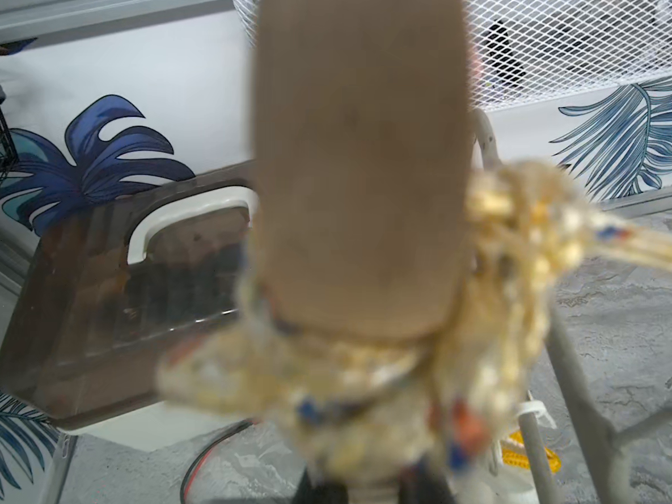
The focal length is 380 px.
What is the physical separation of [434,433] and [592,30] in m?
0.302

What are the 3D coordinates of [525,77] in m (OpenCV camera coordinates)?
(0.139, -0.119, 0.256)

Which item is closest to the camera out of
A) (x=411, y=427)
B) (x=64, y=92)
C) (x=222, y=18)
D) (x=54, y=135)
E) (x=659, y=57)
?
(x=411, y=427)

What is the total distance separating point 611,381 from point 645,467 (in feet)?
0.268

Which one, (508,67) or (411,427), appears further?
(508,67)

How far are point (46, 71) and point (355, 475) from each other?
428mm

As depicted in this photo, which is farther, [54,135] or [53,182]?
[53,182]

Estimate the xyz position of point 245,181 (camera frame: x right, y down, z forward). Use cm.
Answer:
(-9.1, -7.0, 40.1)

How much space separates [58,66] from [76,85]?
19 millimetres

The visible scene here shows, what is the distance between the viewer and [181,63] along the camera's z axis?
361mm

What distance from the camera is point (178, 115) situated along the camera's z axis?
0.403m

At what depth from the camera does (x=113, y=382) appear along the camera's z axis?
1.139 feet

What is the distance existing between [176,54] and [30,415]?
0.455 meters

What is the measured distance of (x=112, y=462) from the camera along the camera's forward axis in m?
0.489

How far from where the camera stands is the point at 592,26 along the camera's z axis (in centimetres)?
24.6

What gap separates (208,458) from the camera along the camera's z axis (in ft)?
1.537

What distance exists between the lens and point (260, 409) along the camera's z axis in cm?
7.6

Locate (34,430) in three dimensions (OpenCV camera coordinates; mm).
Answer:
(-364, 202, 525)

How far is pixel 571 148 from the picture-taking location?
48.8 centimetres

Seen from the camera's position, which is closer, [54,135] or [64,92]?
[64,92]

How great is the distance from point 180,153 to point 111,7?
0.159m

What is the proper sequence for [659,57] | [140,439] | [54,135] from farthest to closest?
[140,439] > [54,135] > [659,57]

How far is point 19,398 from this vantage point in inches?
13.11
